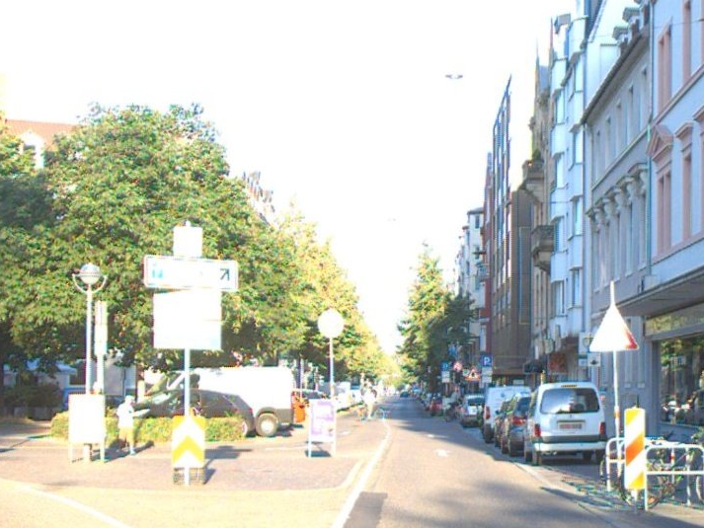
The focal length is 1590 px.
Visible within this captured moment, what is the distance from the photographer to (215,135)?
58715 millimetres

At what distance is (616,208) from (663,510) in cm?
3396

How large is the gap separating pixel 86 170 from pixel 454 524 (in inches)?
1228

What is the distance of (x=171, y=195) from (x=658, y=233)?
14931mm

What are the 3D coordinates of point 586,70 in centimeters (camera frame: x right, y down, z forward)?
(929, -733, 6351)

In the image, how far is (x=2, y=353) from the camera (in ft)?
213

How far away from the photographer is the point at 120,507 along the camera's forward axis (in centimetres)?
2086

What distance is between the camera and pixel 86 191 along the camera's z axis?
4732cm

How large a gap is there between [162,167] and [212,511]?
28962 millimetres

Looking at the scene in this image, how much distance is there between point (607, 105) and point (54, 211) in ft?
67.2

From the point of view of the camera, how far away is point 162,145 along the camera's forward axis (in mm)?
49221

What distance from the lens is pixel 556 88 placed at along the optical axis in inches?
2848

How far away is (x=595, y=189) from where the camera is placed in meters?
61.6

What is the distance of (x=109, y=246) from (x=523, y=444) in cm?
1427

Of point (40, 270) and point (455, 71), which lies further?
point (40, 270)

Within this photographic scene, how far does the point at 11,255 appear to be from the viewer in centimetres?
4693

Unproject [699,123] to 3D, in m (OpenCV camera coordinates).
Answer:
(8.54, -3.28, 38.97)

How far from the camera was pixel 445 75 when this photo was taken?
36277mm

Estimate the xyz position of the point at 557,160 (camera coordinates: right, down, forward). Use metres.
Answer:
(9.47, -4.55, 73.36)
